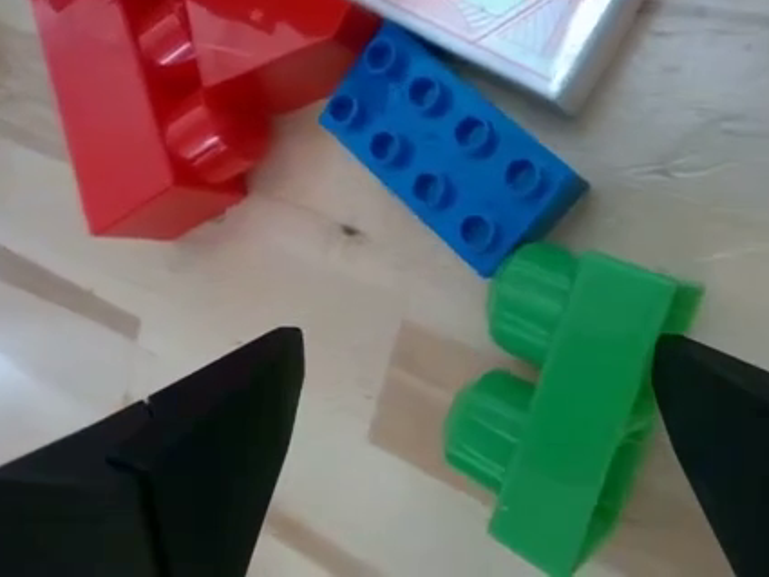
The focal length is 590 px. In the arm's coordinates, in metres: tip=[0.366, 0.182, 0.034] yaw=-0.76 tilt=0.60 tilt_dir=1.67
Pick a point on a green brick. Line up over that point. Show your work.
Green brick: at (576, 400)
Where the gripper would land: (517, 342)
Gap right in the picture ≈ 0.014 m
Gap up in the picture ≈ -0.010 m
Picture right, in the arm's axes = (cos(yaw), sin(yaw)) = (cos(-0.76), sin(-0.76)) = (0.725, -0.689)
Picture up, in the arm's axes = (-sin(yaw), cos(yaw)) = (0.689, 0.725)
Move = gap right × picture right + gap up × picture up = 0.014 × (0.725, -0.689) + (-0.010) × (0.689, 0.725) = (0.003, -0.017) m
New position = tip + move = (0.366, 0.182) + (0.003, -0.017) = (0.369, 0.165) m
Length of the move = √(0.003² + (-0.017)²) = 0.017 m
Lined up already (within 0.02 m)? 0.017 < 0.02, so yes
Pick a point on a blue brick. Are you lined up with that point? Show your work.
Blue brick: at (451, 143)
Where the gripper would land: (517, 342)
Gap right in the picture ≈ -0.017 m
Gap up in the picture ≈ 0.046 m
Picture right, in the arm's axes = (cos(yaw), sin(yaw)) = (cos(-0.76), sin(-0.76)) = (0.725, -0.689)
Picture up, in the arm's axes = (-sin(yaw), cos(yaw)) = (0.689, 0.725)
Move = gap right × picture right + gap up × picture up = -0.017 × (0.725, -0.689) + 0.046 × (0.689, 0.725) = (0.019, 0.045) m
New position = tip + move = (0.366, 0.182) + (0.019, 0.045) = (0.385, 0.227) m
Length of the move = √(0.019² + 0.045²) = 0.049 m
Lined up (within 0.02 m)? 0.049 ≥ 0.02, so no
